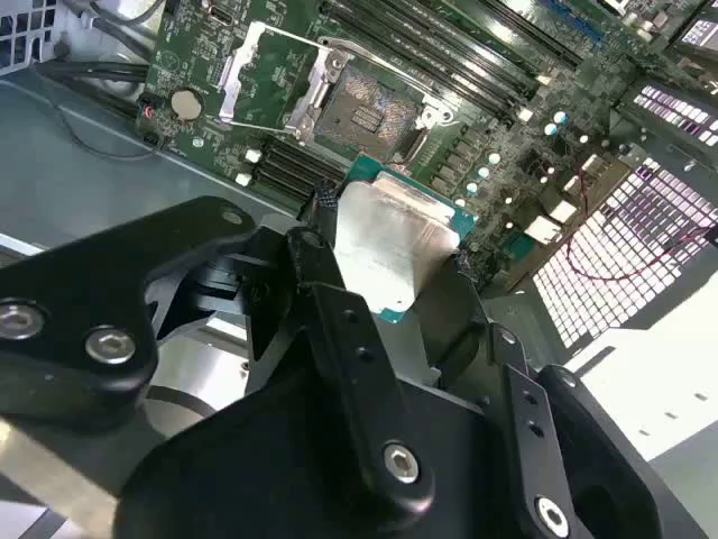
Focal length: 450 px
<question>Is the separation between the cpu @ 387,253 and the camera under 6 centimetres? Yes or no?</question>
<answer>No</answer>
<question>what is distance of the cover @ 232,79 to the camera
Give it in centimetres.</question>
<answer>25.1 centimetres</answer>
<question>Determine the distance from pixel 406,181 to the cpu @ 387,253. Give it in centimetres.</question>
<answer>2.4 centimetres</answer>
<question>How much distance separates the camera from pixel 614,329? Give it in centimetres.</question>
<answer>23.7 centimetres</answer>
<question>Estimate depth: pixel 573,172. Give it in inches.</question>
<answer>12.4 inches</answer>
